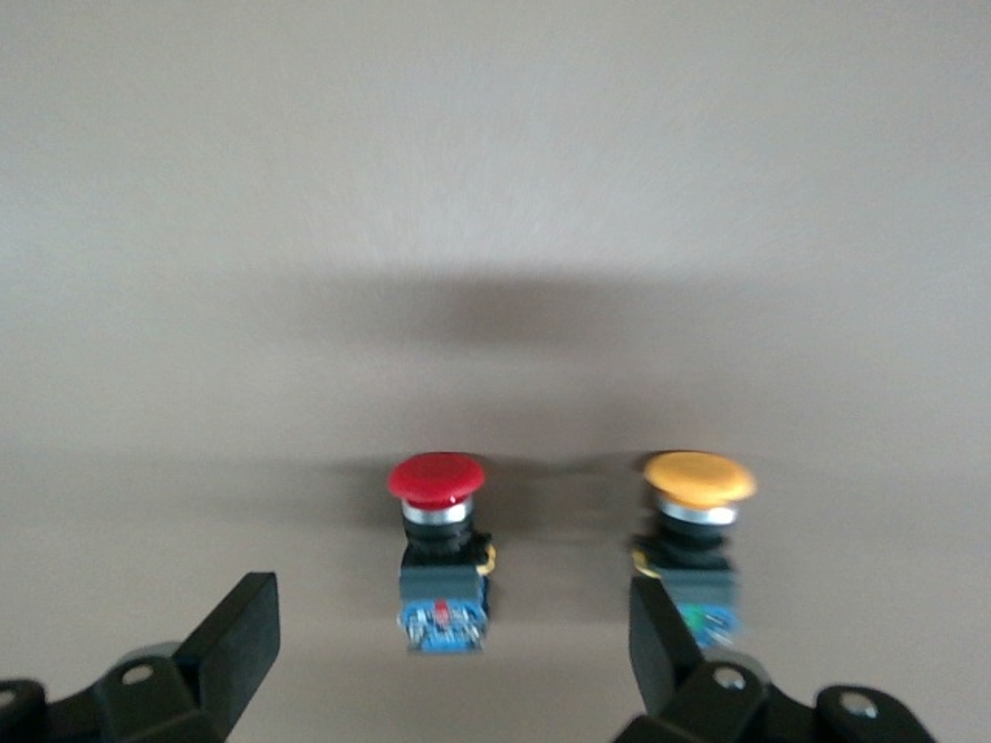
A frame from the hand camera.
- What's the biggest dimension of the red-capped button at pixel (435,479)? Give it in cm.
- 4 centimeters.
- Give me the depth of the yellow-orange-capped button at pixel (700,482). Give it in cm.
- 24 centimeters.
